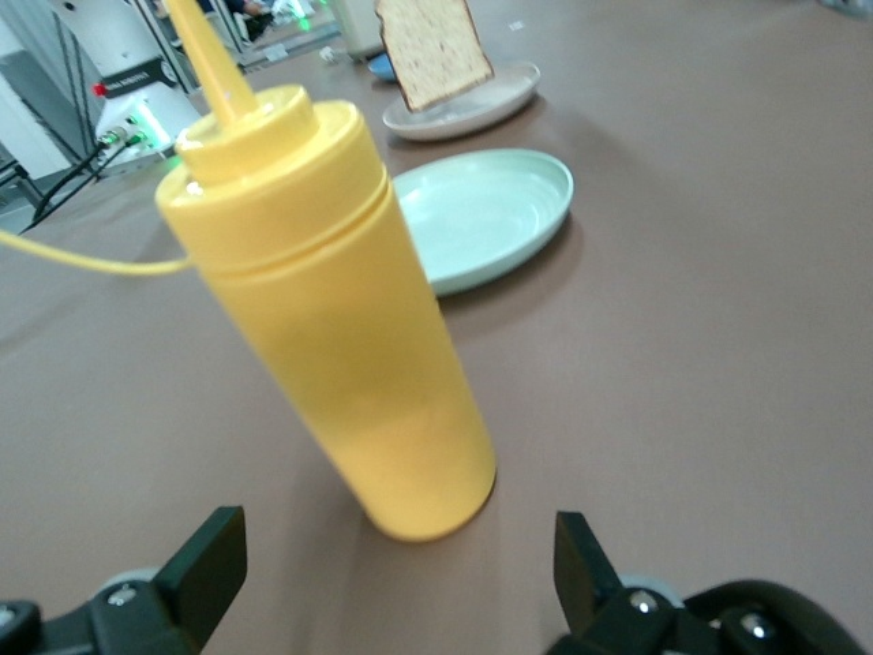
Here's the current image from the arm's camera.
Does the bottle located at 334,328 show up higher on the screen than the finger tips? yes
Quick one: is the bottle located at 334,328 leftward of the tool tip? yes
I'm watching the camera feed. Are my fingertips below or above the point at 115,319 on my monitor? below
